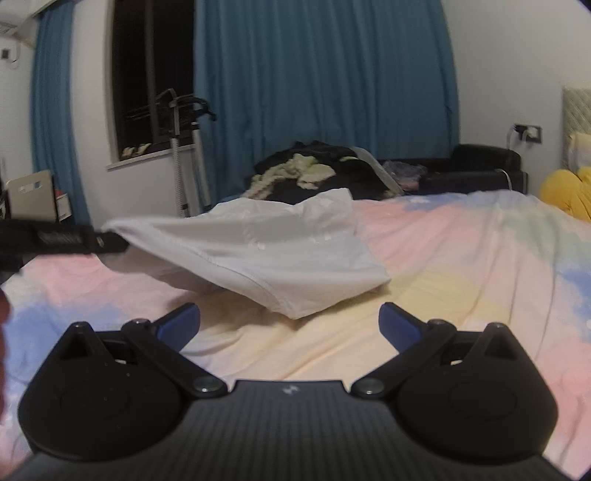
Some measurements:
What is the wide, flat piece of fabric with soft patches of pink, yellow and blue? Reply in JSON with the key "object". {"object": "bedsheet"}
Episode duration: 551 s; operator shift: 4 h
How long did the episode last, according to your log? 551 s
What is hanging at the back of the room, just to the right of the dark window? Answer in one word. Curtain
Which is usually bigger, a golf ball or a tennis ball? A tennis ball is bigger than a golf ball.
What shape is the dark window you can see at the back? A tall rectangle
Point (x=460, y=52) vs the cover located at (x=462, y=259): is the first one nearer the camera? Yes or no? no
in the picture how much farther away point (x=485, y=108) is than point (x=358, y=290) about 0.95 meters
